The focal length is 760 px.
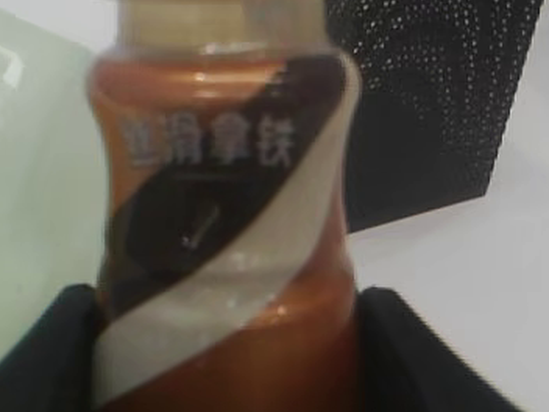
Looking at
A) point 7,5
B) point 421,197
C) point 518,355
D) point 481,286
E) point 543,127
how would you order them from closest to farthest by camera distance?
point 518,355, point 481,286, point 421,197, point 543,127, point 7,5

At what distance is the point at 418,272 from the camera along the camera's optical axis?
26.3 cm

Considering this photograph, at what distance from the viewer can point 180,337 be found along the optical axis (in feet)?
0.308

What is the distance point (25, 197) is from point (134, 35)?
0.599 ft

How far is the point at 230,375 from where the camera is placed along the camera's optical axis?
0.094 m

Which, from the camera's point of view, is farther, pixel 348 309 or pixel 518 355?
pixel 518 355

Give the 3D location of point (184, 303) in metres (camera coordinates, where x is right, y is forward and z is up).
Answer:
(-0.011, 0.094, -0.012)

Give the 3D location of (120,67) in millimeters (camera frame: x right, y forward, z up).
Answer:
(-19, 94, 17)

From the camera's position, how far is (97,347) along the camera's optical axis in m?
0.104

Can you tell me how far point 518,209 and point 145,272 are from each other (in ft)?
0.731

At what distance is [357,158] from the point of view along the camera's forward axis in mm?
266

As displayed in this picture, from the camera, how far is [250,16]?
0.300 feet

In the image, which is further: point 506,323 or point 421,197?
point 421,197

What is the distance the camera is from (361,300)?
11.5 centimetres

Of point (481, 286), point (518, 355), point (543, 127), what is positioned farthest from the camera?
point (543, 127)

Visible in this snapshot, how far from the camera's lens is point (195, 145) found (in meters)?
0.091

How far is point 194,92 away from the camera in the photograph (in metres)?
0.089

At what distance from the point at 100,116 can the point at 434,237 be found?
196 mm

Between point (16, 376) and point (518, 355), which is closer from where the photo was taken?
point (16, 376)

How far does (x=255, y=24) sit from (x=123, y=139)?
22 millimetres

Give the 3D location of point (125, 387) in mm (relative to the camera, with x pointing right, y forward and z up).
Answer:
(-19, 97, -23)

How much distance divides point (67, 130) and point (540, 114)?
0.207 meters
